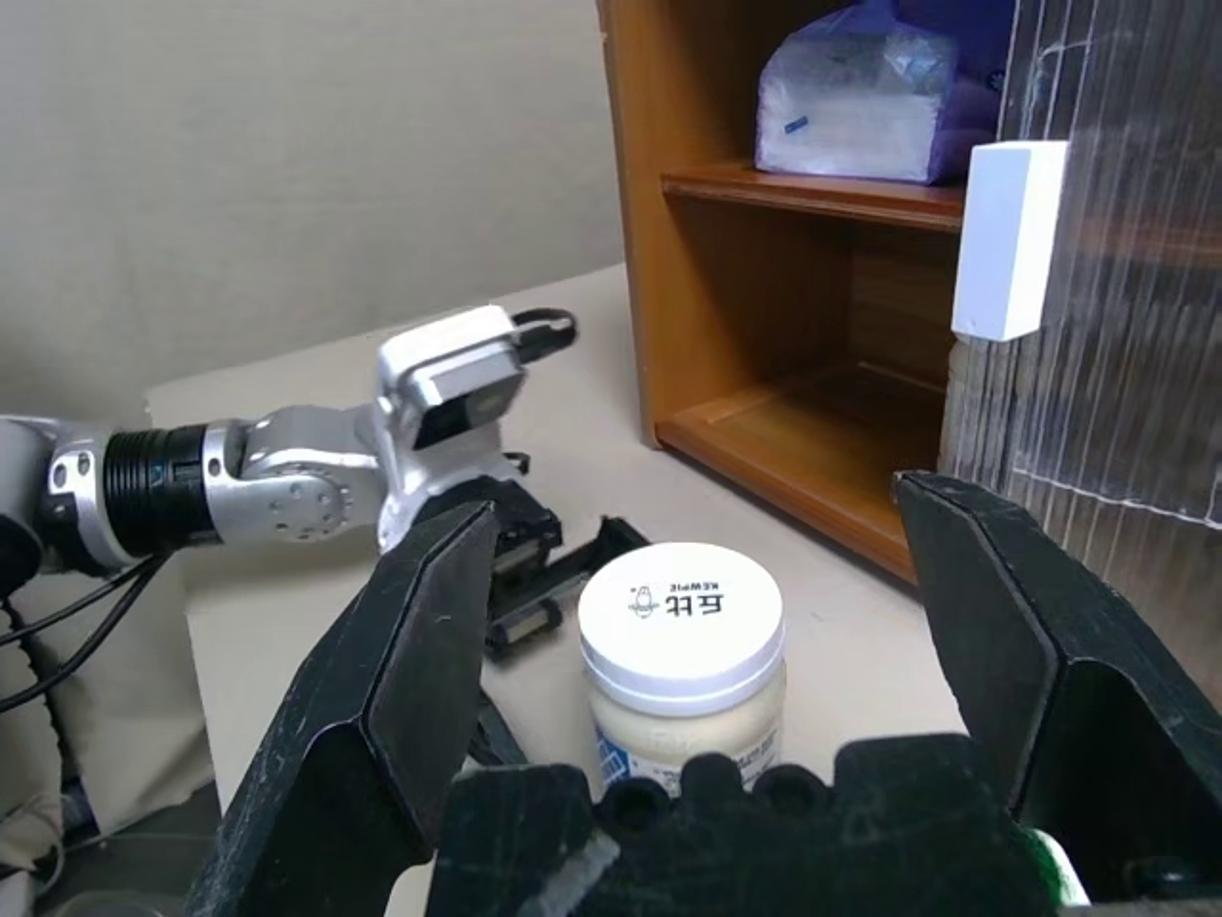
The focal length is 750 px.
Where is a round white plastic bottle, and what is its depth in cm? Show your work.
Position in the image: (680, 619)
Edge pixels: (589, 674), (781, 658)
Span in pixels = sqrt((781 - 589)^2 + (674 - 658)^2) = 193 px
Real span: about 4.7 cm
Distance from the camera = focal length * real span / span in pixels = 750 * 4.7 / 193 = 18.3 cm
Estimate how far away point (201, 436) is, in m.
0.321
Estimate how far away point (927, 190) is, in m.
0.292
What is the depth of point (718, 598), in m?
0.189
